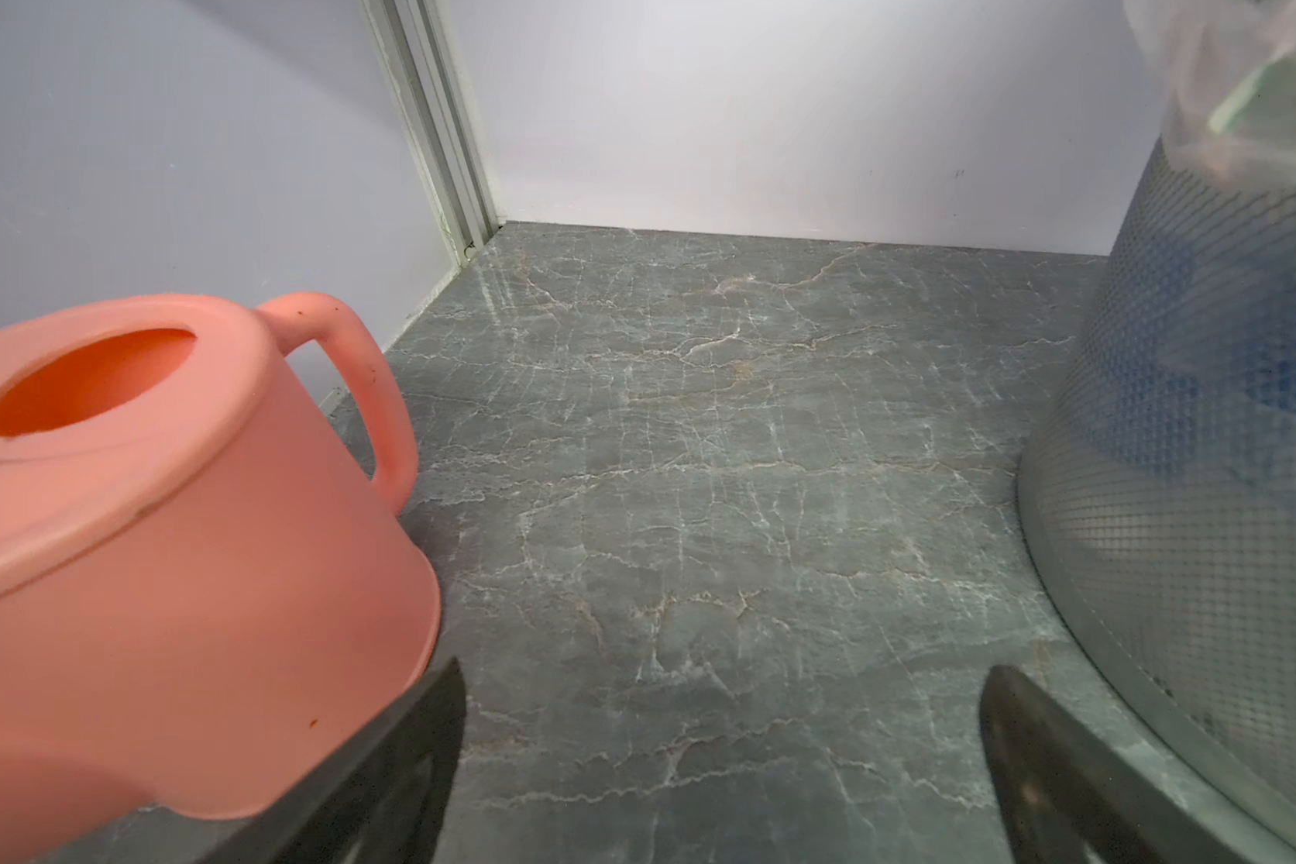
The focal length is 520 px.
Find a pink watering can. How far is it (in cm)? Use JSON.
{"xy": [200, 597], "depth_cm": 11.6}
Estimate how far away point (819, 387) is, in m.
0.29
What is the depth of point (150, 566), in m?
0.11
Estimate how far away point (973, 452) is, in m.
0.26
